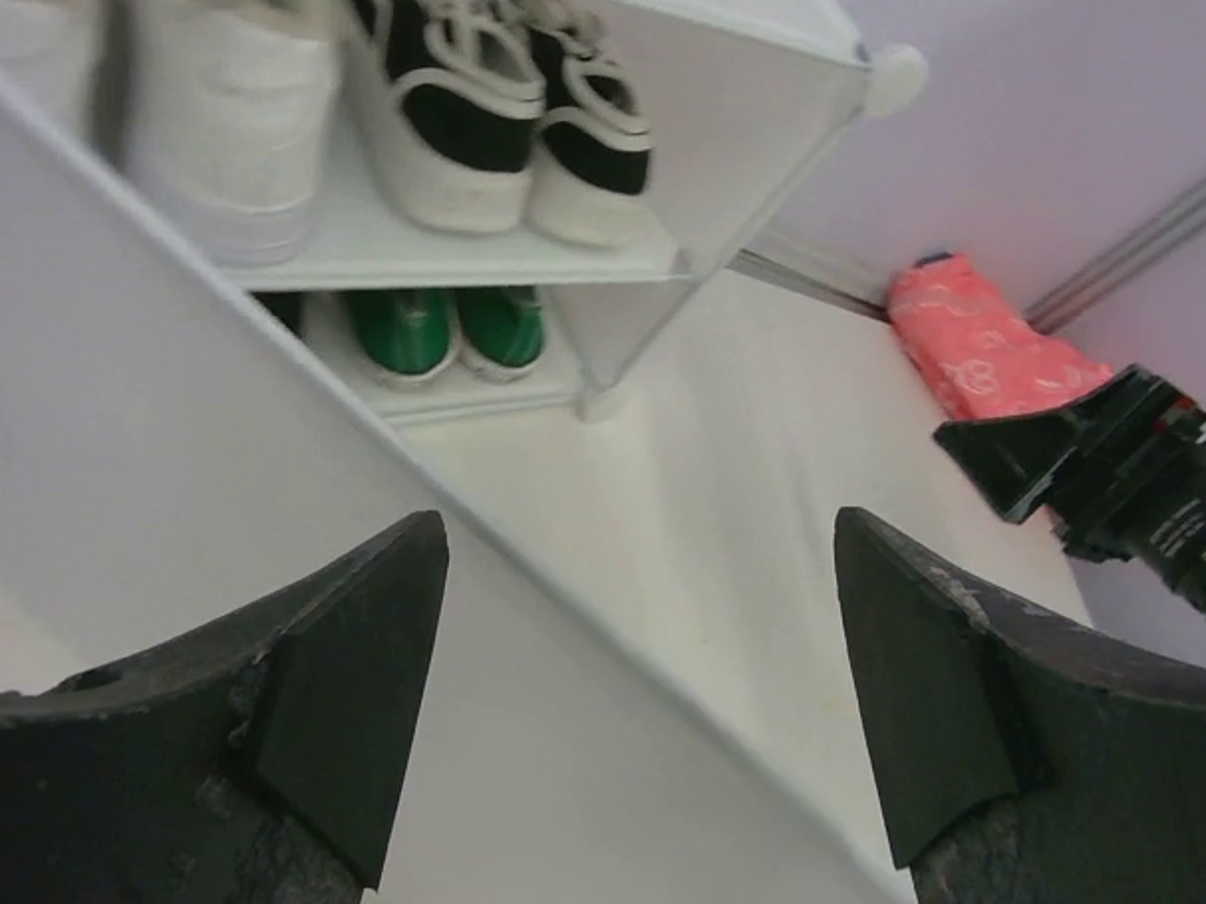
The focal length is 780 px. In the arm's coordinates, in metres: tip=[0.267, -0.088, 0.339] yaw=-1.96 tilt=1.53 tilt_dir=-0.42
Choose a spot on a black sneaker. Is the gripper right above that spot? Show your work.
Black sneaker: at (444, 78)
Going straight down, the gripper lands at: (310, 814)
Offset right in the picture ≈ -0.047 m, ignoring height (the point only appears right of the landing spot because of the viewpoint)
Offset up in the picture ≈ 0.283 m
Picture right, in the arm's axes = (cos(yaw), sin(yaw)) = (cos(-1.96), sin(-1.96)) = (-0.379, -0.925)
Picture up, in the arm's axes = (-sin(yaw), cos(yaw)) = (0.925, -0.379)
Move = offset right × picture right + offset up × picture up = -0.047 × (-0.379, -0.925) + 0.283 × (0.925, -0.379) = (0.280, -0.064) m
Goal = tip + move = (0.267, -0.088) + (0.280, -0.064) = (0.547, -0.152) m
Distance to move = √(0.280² + (-0.064)²) = 0.287 m
Lined up (within 0.02 m)? 0.287 ≥ 0.02, so no
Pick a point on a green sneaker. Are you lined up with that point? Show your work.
Green sneaker: at (404, 328)
Going straight down, the gripper lands at: (310, 814)
Offset right in the picture ≈ -0.019 m, ignoring height (the point only appears right of the landing spot because of the viewpoint)
Offset up in the picture ≈ 0.259 m
Picture right, in the arm's axes = (cos(yaw), sin(yaw)) = (cos(-1.96), sin(-1.96)) = (-0.379, -0.925)
Picture up, in the arm's axes = (-sin(yaw), cos(yaw)) = (0.925, -0.379)
Move = offset right × picture right + offset up × picture up = -0.019 × (-0.379, -0.925) + 0.259 × (0.925, -0.379) = (0.247, -0.081) m
Goal = tip + move = (0.267, -0.088) + (0.247, -0.081) = (0.514, -0.169) m
Distance to move = √(0.247² + (-0.081)²) = 0.260 m
Lined up (within 0.02 m)? 0.260 ≥ 0.02, so no
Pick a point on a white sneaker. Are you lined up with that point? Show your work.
White sneaker: at (235, 78)
Going straight down, the gripper lands at: (310, 814)
Offset right in the picture ≈ -0.115 m
Offset up in the picture ≈ 0.184 m
Picture right, in the arm's axes = (cos(yaw), sin(yaw)) = (cos(-1.96), sin(-1.96)) = (-0.379, -0.925)
Picture up, in the arm's axes = (-sin(yaw), cos(yaw)) = (0.925, -0.379)
Move = offset right × picture right + offset up × picture up = -0.115 × (-0.379, -0.925) + 0.184 × (0.925, -0.379) = (0.214, 0.037) m
Goal = tip + move = (0.267, -0.088) + (0.214, 0.037) = (0.481, -0.051) m
Distance to move = √(0.214² + 0.037²) = 0.217 m
Lined up (within 0.02 m)? 0.217 ≥ 0.02, so no
